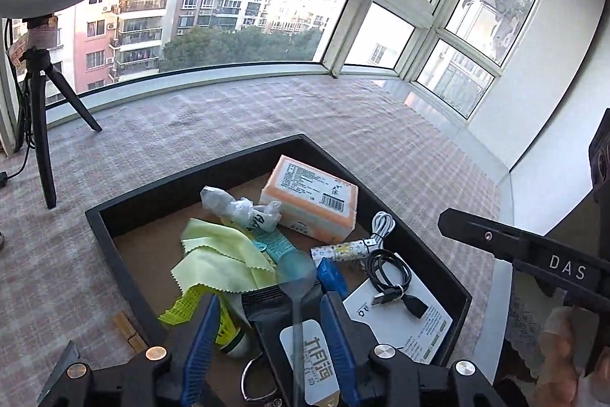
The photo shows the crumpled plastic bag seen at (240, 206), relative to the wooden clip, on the right.
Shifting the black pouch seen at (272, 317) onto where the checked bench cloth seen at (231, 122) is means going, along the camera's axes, 2.8 inches left, 10.2 inches up and 9.7 inches forward.
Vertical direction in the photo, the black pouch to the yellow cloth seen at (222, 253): up.
